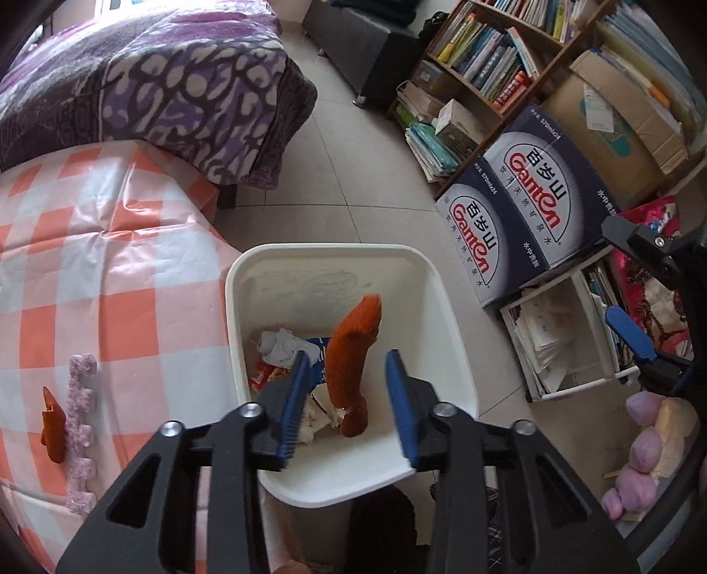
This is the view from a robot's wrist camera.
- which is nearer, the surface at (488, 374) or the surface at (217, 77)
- the surface at (217, 77)
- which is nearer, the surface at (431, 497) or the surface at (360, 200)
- the surface at (431, 497)
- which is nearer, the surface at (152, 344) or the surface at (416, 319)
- the surface at (152, 344)
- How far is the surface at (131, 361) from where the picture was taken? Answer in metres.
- 0.149 metres
